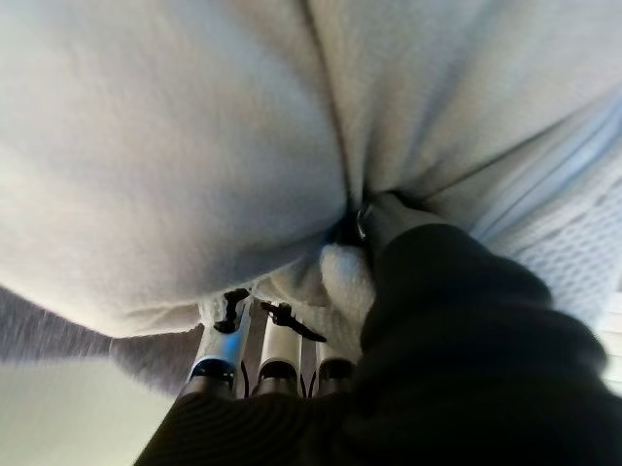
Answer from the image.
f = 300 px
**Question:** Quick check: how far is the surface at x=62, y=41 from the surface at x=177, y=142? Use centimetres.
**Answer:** About 2.4 centimetres apart.

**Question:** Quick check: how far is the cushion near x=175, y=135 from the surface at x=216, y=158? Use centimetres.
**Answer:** About 0.9 centimetres apart.

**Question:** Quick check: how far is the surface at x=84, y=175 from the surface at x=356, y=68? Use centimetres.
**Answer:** About 6.4 centimetres apart.

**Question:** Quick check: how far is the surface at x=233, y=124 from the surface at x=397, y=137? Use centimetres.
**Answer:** About 3.9 centimetres apart.

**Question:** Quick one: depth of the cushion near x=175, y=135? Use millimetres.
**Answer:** Its depth is about 64 millimetres.

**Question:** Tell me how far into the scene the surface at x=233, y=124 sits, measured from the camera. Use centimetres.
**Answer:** 6.4 centimetres.

